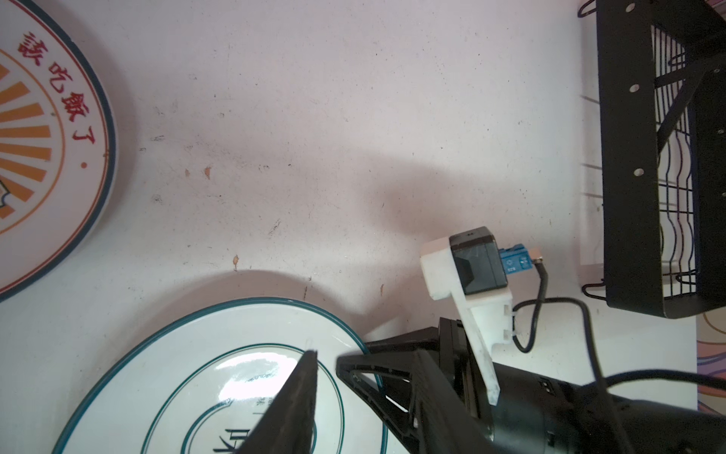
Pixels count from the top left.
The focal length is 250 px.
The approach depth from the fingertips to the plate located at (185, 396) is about 3.7 centimeters.
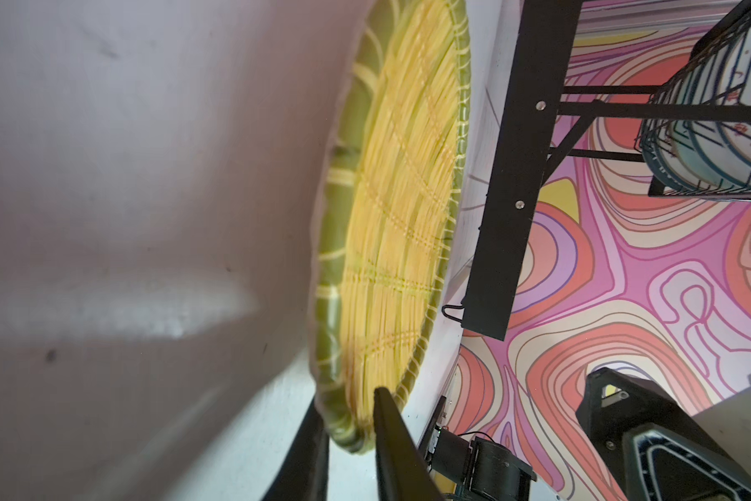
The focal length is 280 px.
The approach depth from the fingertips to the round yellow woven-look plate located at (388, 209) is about 4.7 centimeters.
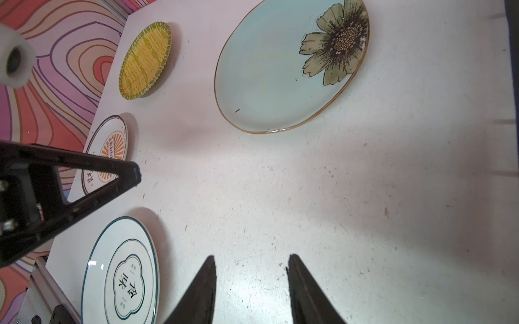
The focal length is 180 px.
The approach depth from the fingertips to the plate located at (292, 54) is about 22.1 centimeters.
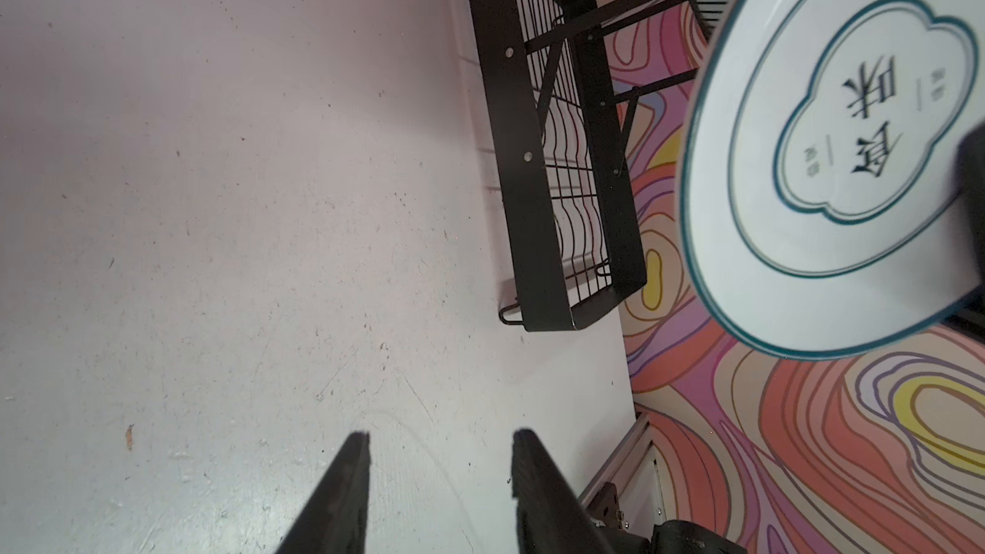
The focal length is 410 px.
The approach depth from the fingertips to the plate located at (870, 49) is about 8.1 centimeters.
